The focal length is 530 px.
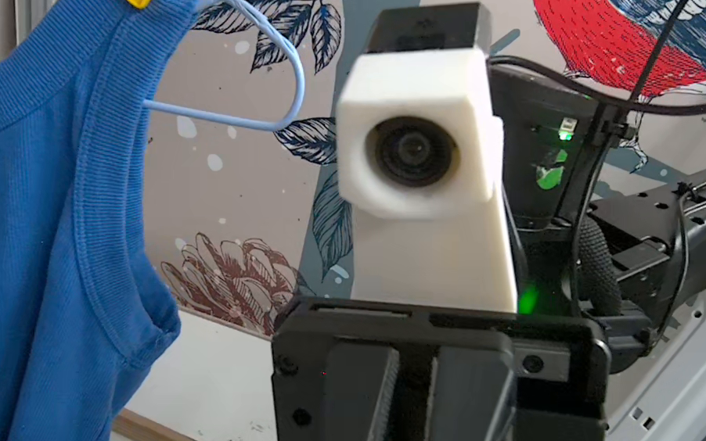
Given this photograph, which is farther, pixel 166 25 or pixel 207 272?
pixel 207 272

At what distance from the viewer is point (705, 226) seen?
0.295m

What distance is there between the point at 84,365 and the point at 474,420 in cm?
23.0

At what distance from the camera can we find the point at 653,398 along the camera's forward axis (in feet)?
1.329

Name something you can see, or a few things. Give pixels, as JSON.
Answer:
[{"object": "pale blue hanger", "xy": [300, 80]}]

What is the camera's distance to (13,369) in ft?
0.891

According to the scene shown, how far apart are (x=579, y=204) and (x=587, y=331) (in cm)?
8.7

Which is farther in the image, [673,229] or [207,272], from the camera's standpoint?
[207,272]

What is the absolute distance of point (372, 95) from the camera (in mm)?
127

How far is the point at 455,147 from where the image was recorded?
13.1 centimetres

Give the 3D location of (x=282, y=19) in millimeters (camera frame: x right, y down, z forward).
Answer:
(-91, -236, 675)

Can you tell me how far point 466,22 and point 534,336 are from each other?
0.286ft

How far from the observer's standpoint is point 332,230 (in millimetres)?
755

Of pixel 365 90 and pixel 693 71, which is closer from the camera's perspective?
pixel 365 90

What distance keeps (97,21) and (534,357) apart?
0.214 meters

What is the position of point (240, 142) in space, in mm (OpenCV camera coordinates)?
(-159, -101, 738)

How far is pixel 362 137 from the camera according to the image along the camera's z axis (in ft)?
0.436

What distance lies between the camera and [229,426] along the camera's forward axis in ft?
1.899
